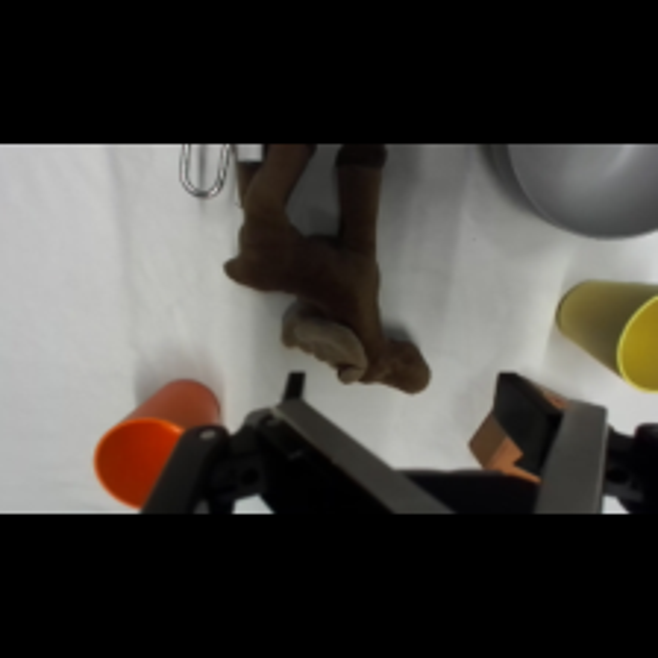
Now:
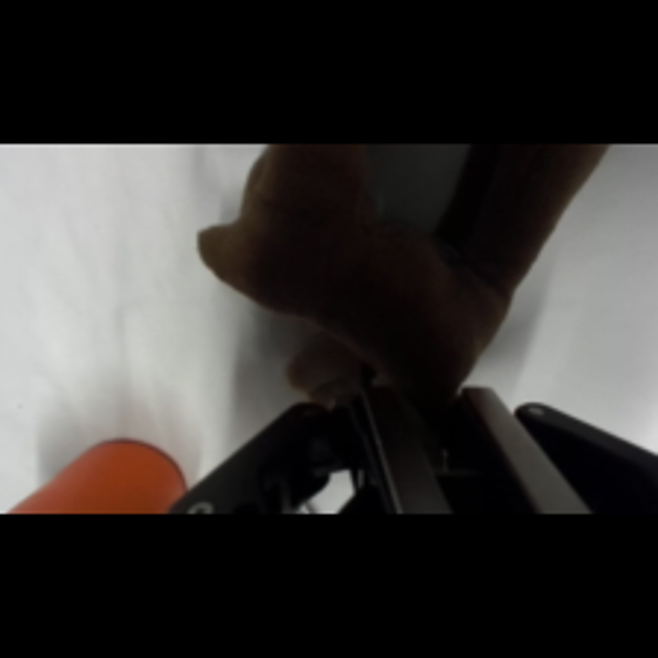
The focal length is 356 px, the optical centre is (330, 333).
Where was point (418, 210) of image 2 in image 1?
[321, 232]
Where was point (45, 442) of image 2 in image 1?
[138, 386]
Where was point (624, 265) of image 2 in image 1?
[442, 246]
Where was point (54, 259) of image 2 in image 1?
[135, 283]
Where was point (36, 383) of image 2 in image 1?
[131, 352]
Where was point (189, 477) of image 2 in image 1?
[219, 398]
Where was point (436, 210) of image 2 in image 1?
[331, 231]
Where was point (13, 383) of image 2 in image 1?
[118, 353]
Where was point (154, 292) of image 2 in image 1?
[188, 294]
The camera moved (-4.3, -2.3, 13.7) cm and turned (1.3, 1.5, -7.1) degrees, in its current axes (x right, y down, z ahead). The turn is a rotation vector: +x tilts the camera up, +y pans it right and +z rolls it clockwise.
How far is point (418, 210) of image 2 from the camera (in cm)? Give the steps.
In image 1: (321, 232)
Lens distortion: small
With the camera's turn undone = (321, 232) rotated by (-1.3, -1.5, 7.1) degrees = (324, 240)
Parallax in x = 324 - 418 = -94 px
Pixels from centre = 324 - 330 = -6 px
Depth = (focal length × move right - pixels from centre × move ahead) / parallax = (356 × (-4.3) - (-6) × 13.7) / (-94) = (-1530.8 - (-82.2)) / (-94) = -1448.6 / (-94) = 15.4 cm
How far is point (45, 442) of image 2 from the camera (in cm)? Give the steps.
In image 1: (138, 386)
Lens distortion: small
With the camera's turn undone = (138, 386) rotated by (-1.3, -1.5, 7.1) degrees = (120, 370)
Parallax in x = 120 - 45 = 75 px
Pixels from centre = 120 - 330 = -210 px
Depth = (focal length × move right - pixels from centre × move ahead) / parallax = (356 × (-4.3) - (-210) × 13.7) / 75 = (-1530.8 - (-2877)) / 75 = 1346.2 / 75 = 17.9 cm
